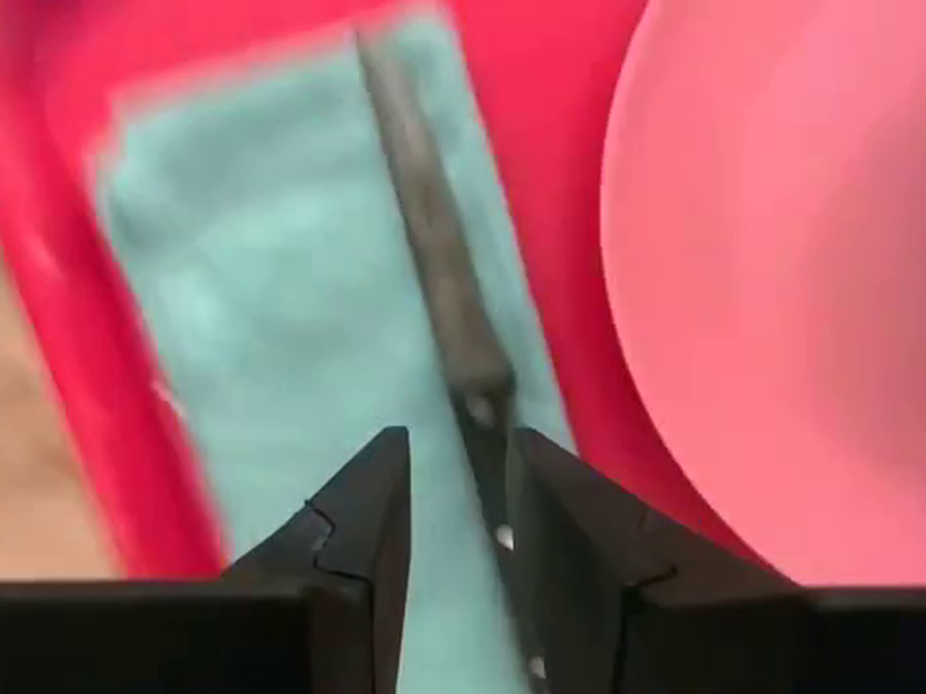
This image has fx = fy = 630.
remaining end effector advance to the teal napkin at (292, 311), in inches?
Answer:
Around 3.7 in forward.
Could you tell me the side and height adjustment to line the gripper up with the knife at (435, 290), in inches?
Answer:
I'd say 0.1 in left and 0.3 in up.
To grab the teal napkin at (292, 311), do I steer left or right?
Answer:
For the teal napkin at (292, 311), it's left.
